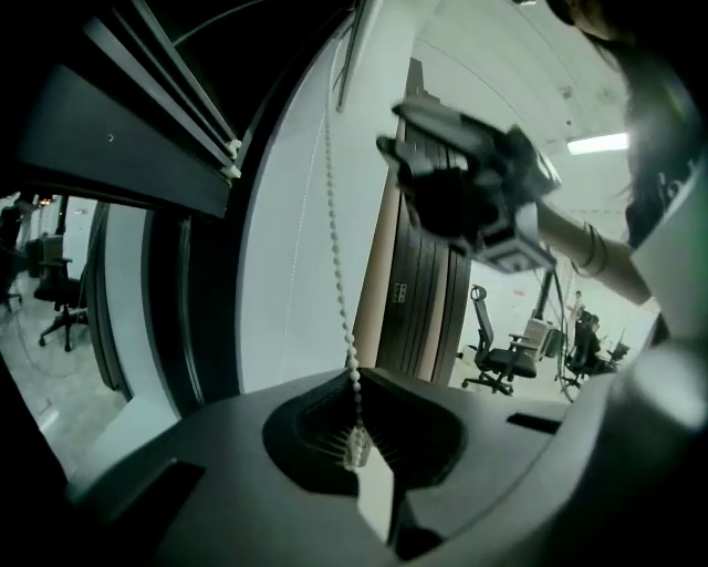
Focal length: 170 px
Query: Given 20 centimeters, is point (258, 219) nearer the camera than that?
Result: No.
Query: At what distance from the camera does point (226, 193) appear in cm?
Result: 23.0
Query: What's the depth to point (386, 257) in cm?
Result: 43.0
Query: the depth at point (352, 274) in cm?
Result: 35.5
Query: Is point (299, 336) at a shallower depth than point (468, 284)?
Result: Yes.
